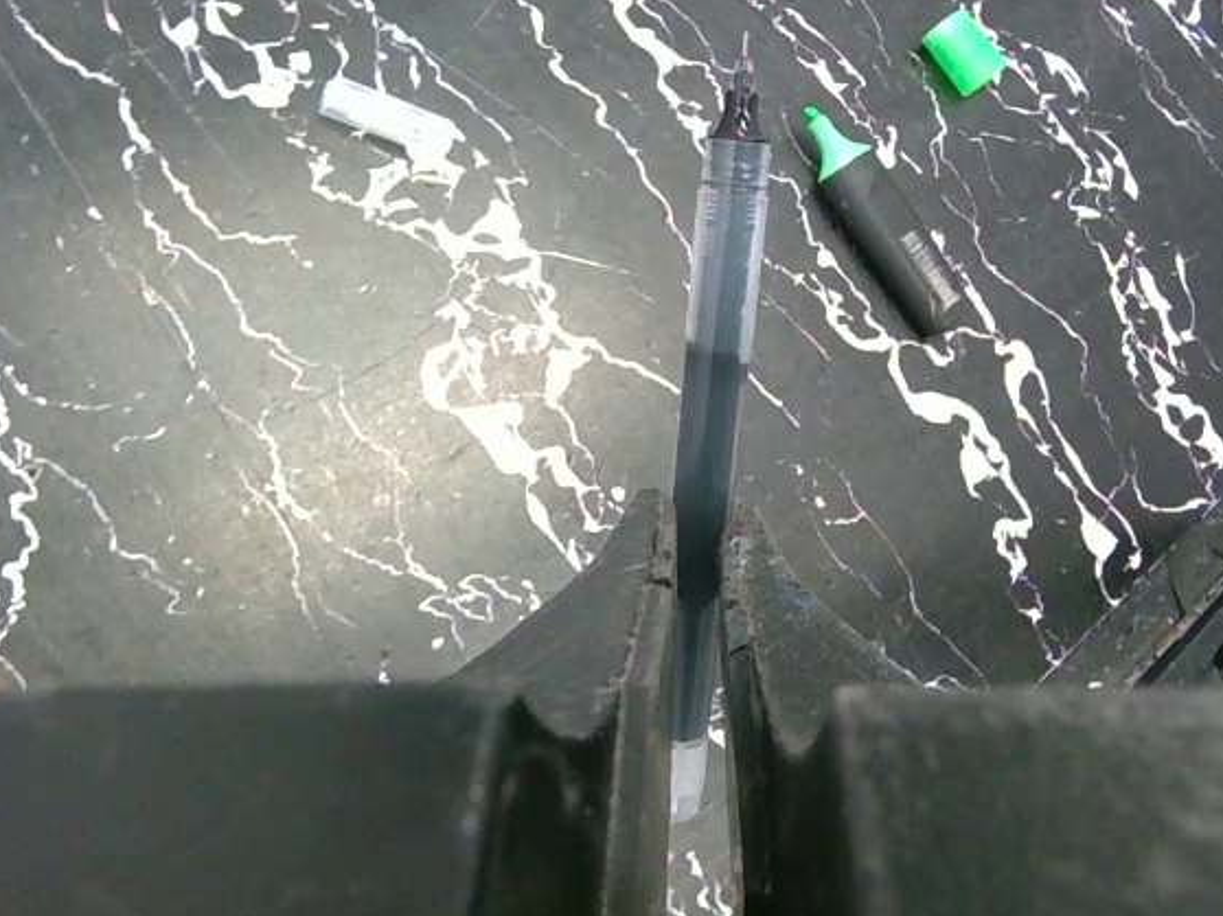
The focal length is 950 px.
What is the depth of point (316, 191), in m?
0.298
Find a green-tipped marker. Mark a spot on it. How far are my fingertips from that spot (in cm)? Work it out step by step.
Where the fingertips would meet: pixel (697, 521), depth ≈ 14.9 cm
Green-tipped marker: pixel (882, 224), depth ≈ 35.7 cm
Forward = object depth - fingertip depth = 35.7 - 14.9 = 20.8 cm
Right of the fingertips ≈ 6.6 cm
Down from the fingertips ≈ -8.7 cm
Straight-line distance = sqrt(forward^2 + right^2 + down^2) = sqrt(20.8^2 + 6.6^2 + (-8.7)^2) = 23.5 cm
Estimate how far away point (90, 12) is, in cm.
28.6
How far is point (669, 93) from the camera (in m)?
0.354
